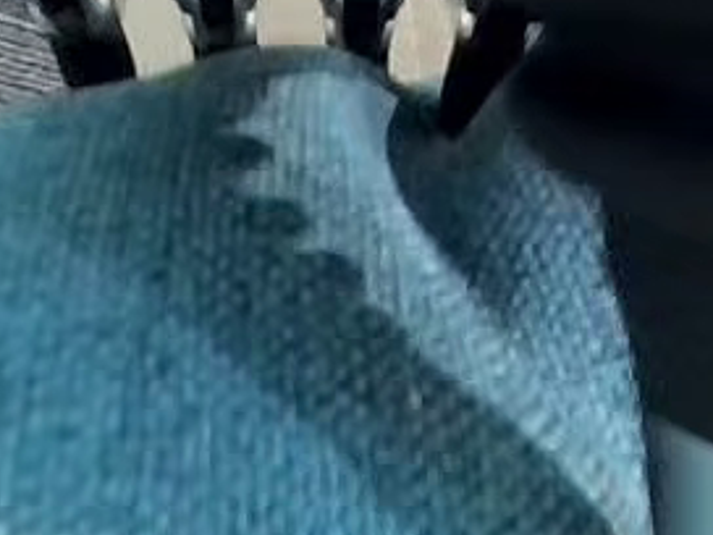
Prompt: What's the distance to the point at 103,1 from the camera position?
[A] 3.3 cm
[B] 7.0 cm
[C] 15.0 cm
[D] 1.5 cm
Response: C

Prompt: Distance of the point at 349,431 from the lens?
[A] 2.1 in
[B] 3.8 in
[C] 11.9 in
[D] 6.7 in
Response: B

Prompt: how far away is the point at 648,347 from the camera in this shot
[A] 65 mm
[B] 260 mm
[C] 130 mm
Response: A

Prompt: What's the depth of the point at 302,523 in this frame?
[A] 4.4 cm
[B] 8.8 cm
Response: B

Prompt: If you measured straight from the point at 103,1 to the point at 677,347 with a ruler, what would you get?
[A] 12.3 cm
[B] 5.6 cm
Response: A

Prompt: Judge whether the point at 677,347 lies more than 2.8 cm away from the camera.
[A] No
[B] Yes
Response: B

